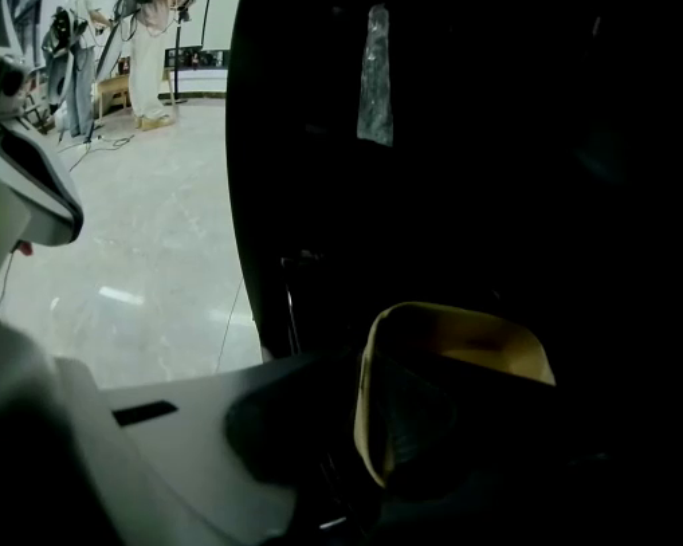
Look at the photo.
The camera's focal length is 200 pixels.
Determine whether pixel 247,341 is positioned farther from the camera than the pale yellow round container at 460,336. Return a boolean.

True

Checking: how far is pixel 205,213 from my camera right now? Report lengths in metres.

0.575 metres, roughly.

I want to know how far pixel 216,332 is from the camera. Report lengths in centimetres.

It's about 38.5 centimetres away.

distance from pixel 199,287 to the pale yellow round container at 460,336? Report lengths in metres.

I get 0.516 metres.

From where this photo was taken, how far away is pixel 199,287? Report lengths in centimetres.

Estimated at 43.1 centimetres.

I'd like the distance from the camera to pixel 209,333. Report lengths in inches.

Looks like 14.9 inches.

